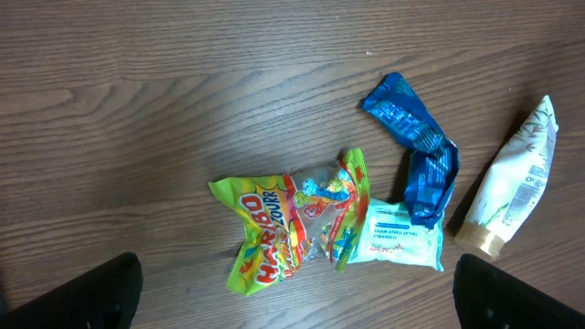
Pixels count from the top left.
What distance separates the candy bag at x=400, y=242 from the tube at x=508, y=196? 14.2 cm.
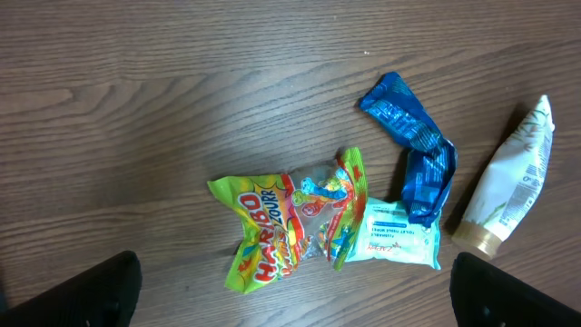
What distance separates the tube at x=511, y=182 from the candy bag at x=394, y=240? 16.3 cm.
